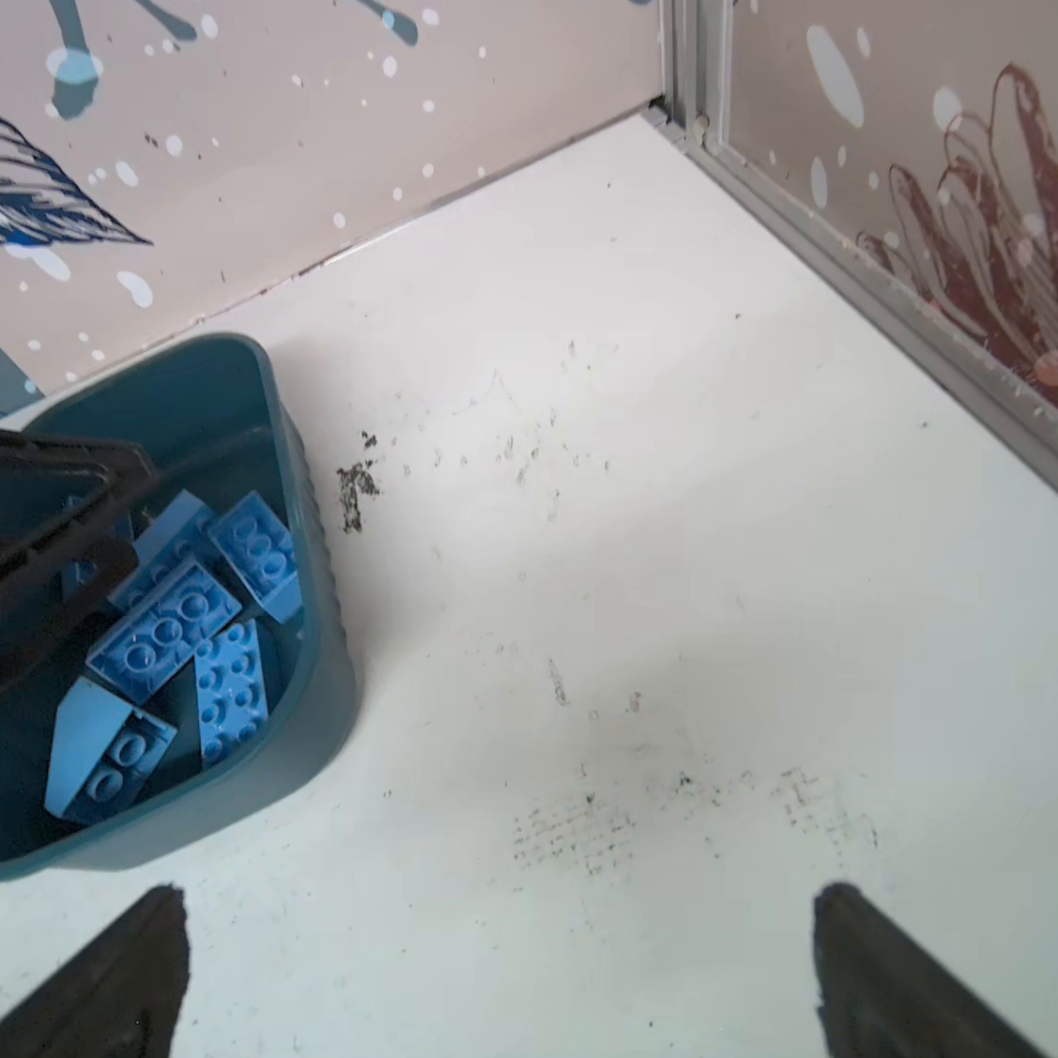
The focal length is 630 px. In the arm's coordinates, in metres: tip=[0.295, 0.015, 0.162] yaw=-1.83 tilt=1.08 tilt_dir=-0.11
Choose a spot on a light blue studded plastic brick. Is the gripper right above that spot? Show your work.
Light blue studded plastic brick: pixel (150, 643)
Going straight down, the gripper lands at: (616, 964)
Error right in the image ≈ -0.207 m
Error up in the image ≈ 0.129 m
Image right, in the arm's axes = (cos(yaw), sin(yaw)) = (cos(-1.83), sin(-1.83)) = (-0.256, -0.967)
Image up, in the arm's axes = (-sin(yaw), cos(yaw)) = (0.967, -0.256)
Move = error right × image right + error up × image up = -0.207 × (-0.256, -0.967) + 0.129 × (0.967, -0.256) = (0.178, 0.167) m
Goal = tip + move = (0.295, 0.015) + (0.178, 0.167) = (0.473, 0.182) m
Distance to move = √(0.178² + 0.167²) = 0.244 m
Lined up (within 0.02 m)? 0.244 ≥ 0.02, so no
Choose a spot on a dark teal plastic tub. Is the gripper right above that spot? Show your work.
Dark teal plastic tub: pixel (194, 401)
Going straight down, the gripper lands at: (616, 964)
Error right in the image ≈ -0.209 m
Error up in the image ≈ 0.267 m
Image right, in the arm's axes = (cos(yaw), sin(yaw)) = (cos(-1.83), sin(-1.83)) = (-0.256, -0.967)
Image up, in the arm's axes = (-sin(yaw), cos(yaw)) = (0.967, -0.256)
Move = error right × image right + error up × image up = -0.209 × (-0.256, -0.967) + 0.267 × (0.967, -0.256) = (0.312, 0.134) m
Goal = tip + move = (0.295, 0.015) + (0.312, 0.134) = (0.607, 0.149) m
Distance to move = √(0.312² + 0.134²) = 0.340 m
Lined up (within 0.02 m)? 0.340 ≥ 0.02, so no
